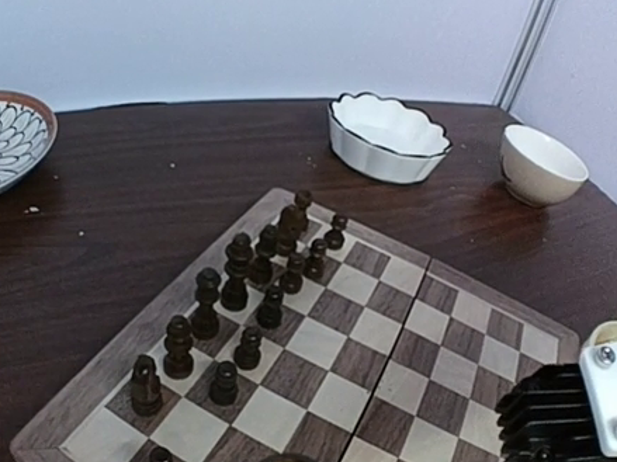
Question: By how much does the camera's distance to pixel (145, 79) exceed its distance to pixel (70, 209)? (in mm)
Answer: 170

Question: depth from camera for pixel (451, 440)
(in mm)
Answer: 248

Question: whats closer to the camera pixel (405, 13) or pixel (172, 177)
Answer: pixel (172, 177)

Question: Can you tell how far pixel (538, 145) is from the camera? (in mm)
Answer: 562

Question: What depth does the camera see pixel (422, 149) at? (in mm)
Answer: 543

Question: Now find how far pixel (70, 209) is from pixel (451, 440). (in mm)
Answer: 333

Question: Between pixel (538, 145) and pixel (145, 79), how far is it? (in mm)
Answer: 502

